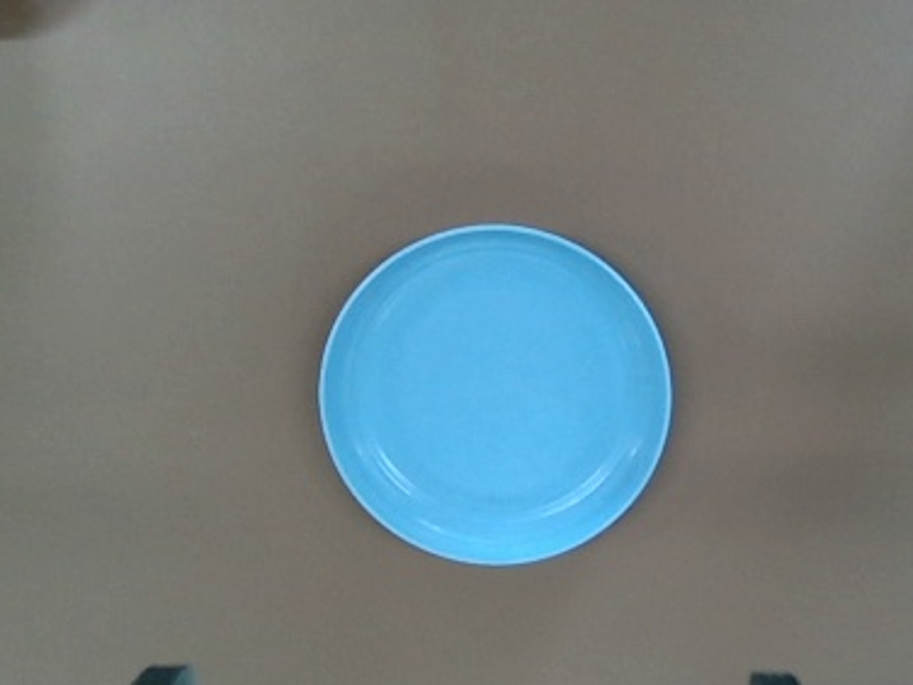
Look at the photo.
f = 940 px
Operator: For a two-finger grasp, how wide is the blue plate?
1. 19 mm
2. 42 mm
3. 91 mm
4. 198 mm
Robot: 4.
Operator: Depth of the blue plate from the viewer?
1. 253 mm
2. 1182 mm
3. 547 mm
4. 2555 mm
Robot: 3.
